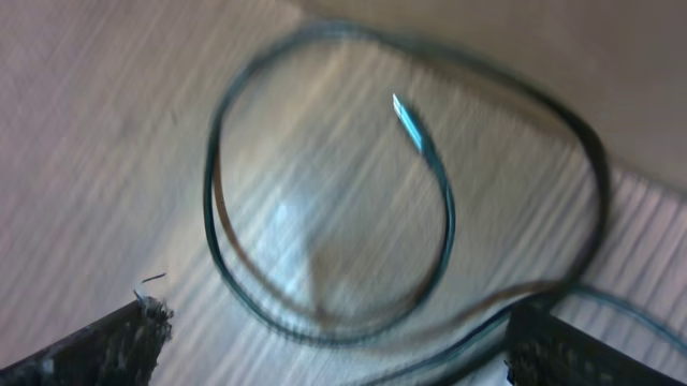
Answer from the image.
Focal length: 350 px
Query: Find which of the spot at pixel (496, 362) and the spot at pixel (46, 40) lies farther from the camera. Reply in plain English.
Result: The spot at pixel (46, 40) is more distant.
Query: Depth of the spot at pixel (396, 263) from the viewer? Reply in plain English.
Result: The depth is 7.3 inches.
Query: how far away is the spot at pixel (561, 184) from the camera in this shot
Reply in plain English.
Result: Approximately 7.0 inches.
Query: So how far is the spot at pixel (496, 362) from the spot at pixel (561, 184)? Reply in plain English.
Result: It comes to 3.8 inches.
